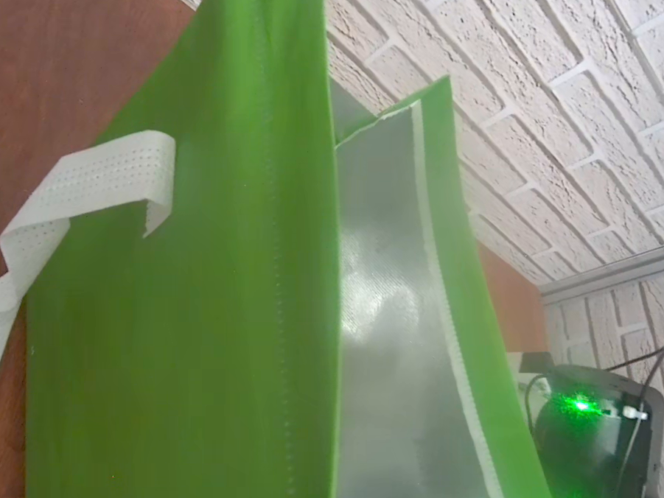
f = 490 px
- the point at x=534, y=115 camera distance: 63.9 centimetres
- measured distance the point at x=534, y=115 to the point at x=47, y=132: 54.8 centimetres
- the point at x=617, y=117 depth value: 62.8 centimetres
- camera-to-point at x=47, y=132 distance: 37.0 centimetres
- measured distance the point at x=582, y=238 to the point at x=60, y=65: 77.9 centimetres
